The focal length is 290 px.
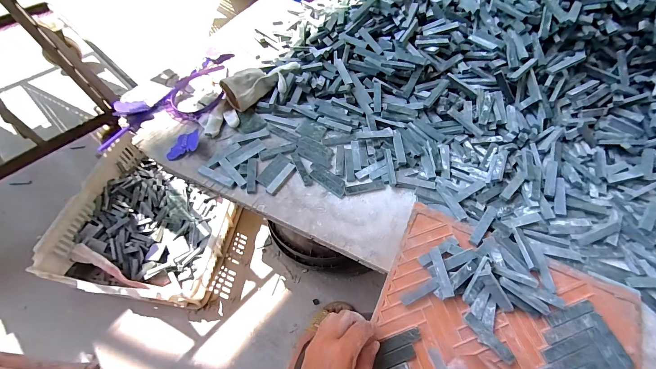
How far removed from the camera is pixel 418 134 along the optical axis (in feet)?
1.632

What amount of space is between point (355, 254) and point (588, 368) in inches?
11.36

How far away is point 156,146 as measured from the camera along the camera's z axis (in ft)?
1.493

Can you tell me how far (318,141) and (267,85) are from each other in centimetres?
14.8

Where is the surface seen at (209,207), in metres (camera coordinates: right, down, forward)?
(-0.353, 0.068, 0.865)

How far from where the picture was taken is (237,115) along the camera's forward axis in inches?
19.44

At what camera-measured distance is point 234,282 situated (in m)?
0.813

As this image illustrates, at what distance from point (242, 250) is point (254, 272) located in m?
0.075

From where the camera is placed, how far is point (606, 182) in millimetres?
447

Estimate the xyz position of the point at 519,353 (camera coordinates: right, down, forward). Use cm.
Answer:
(22.5, 19.8, 33.9)

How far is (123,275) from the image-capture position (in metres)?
0.694

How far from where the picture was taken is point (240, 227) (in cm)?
88.1

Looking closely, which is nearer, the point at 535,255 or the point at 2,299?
the point at 535,255

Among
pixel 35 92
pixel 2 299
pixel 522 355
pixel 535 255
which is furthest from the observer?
pixel 35 92

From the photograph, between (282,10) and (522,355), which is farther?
(282,10)

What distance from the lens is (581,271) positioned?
38.0cm

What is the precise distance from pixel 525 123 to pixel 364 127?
0.857 feet

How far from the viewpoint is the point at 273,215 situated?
423mm

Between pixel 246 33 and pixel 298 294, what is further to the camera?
pixel 298 294

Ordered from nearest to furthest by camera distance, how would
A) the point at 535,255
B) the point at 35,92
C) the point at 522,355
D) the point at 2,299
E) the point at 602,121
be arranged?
the point at 522,355 < the point at 535,255 < the point at 602,121 < the point at 2,299 < the point at 35,92

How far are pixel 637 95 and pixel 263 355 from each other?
0.921 metres

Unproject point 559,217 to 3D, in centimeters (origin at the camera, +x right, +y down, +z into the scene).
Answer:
(33.4, 4.8, 41.9)

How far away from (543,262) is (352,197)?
0.867 ft
